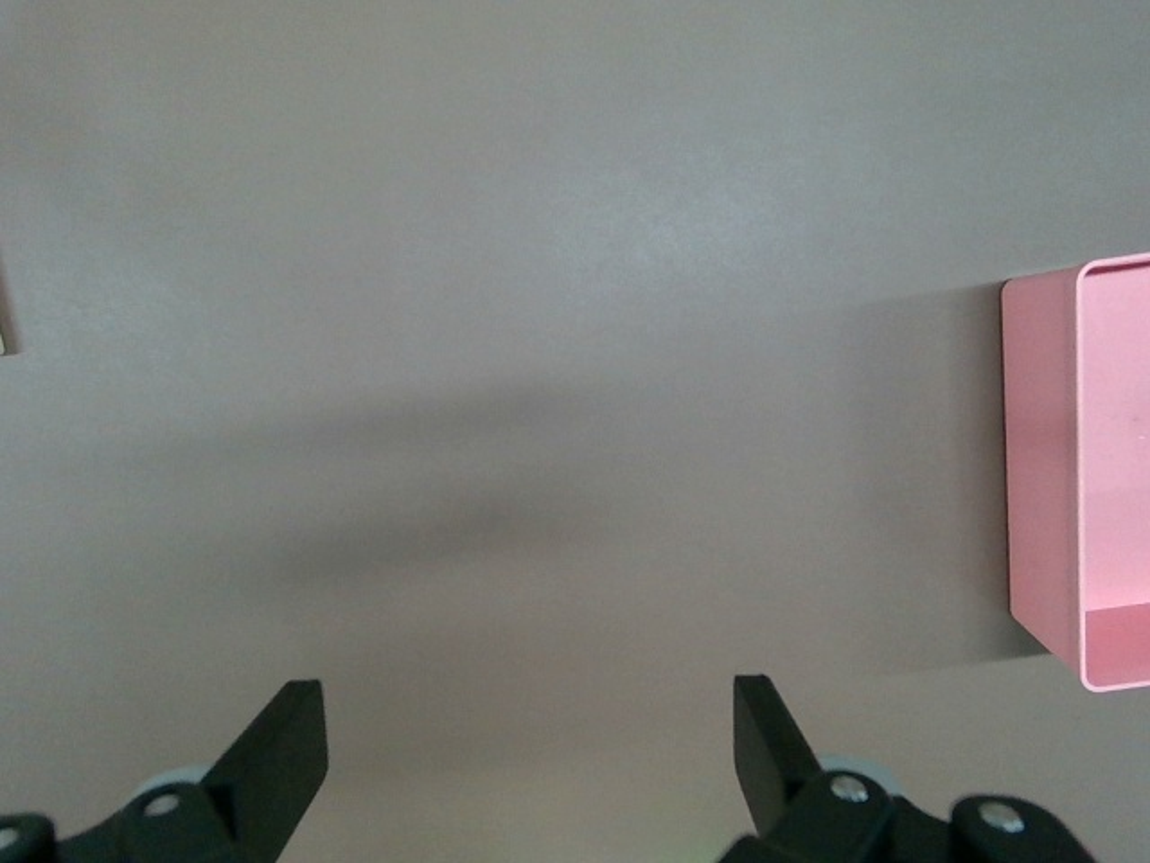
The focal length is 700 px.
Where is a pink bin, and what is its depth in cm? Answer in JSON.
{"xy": [1100, 542], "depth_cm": 60.1}
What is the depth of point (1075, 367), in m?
0.491
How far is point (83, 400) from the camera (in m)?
0.576
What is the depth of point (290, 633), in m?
0.611
